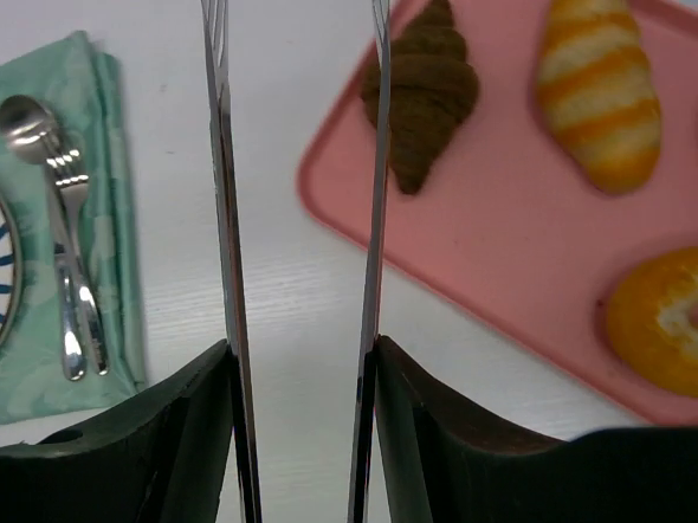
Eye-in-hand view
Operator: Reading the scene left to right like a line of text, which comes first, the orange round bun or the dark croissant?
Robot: the dark croissant
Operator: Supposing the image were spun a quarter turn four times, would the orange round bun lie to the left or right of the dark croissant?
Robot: right
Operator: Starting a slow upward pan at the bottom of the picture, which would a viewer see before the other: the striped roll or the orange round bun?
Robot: the orange round bun
